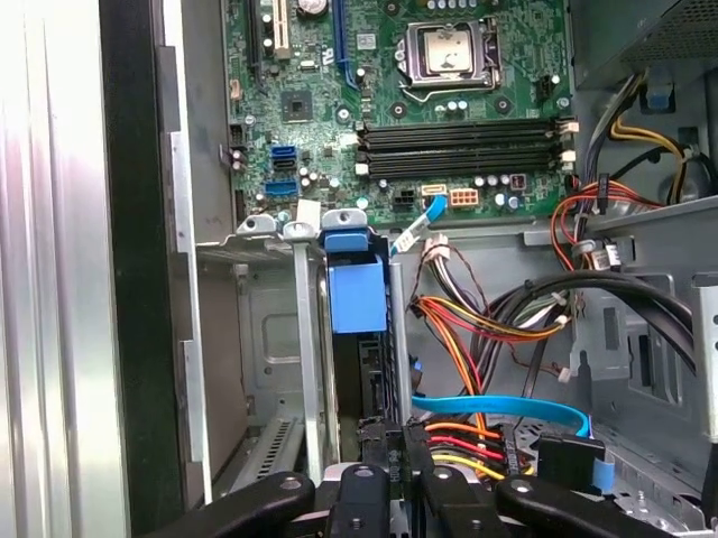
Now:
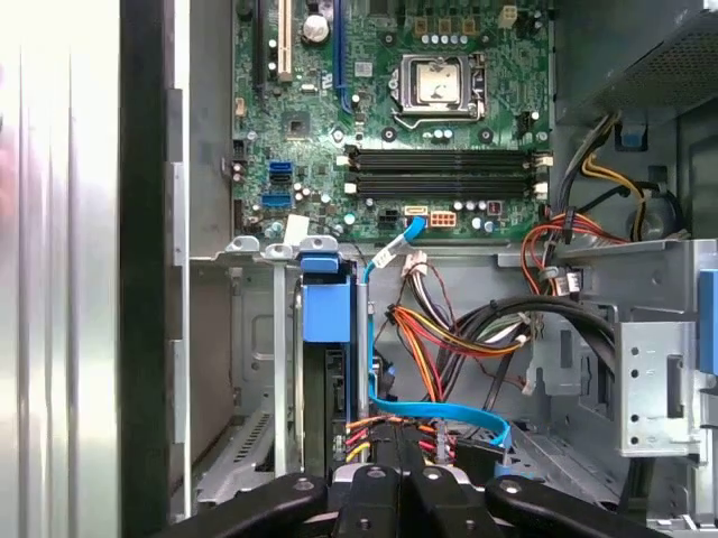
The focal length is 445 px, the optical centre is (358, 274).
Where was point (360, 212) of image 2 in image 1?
[373, 195]
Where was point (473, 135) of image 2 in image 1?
[490, 105]
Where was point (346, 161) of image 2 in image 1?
[355, 140]
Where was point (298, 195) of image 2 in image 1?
[305, 181]
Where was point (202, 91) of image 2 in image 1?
[195, 65]
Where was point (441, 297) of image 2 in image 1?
[469, 281]
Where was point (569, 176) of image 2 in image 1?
[596, 142]
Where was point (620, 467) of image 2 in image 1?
[690, 456]
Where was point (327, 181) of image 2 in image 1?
[334, 164]
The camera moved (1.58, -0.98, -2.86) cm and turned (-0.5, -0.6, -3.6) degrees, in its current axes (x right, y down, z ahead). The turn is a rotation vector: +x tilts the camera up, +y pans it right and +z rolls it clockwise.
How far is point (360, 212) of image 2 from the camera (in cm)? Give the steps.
Same point in image 1: (373, 195)
Lens distortion: small
Without the rotation = (373, 195) rotated by (0.5, 0.6, 3.6) degrees = (383, 192)
Disparity in x = 383 − 360 = 23 px
Pixels from centre = 383 − 358 = 25 px
Depth = (focal length × move right − pixels from centre × move ahead) / disparity = (445 × 1.58 − 25 × (-2.86)) / 23 = (703.1 − (-71.5)) / 23 = 774.6 / 23 = 33.7 cm
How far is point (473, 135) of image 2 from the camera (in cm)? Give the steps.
Same point in image 1: (490, 105)
Lens distortion: small
Without the rotation = (490, 105) rotated by (0.5, 0.6, 3.6) degrees = (506, 109)
Disparity in x = 506 − 473 = 33 px
Pixels from centre = 506 − 358 = 148 px
Depth = (focal length × move right − pixels from centre × move ahead) / disparity = (445 × 1.58 − 148 × (-2.86)) / 33 = (703.1 − (-423.28)) / 33 = 1126.38 / 33 = 34.1 cm
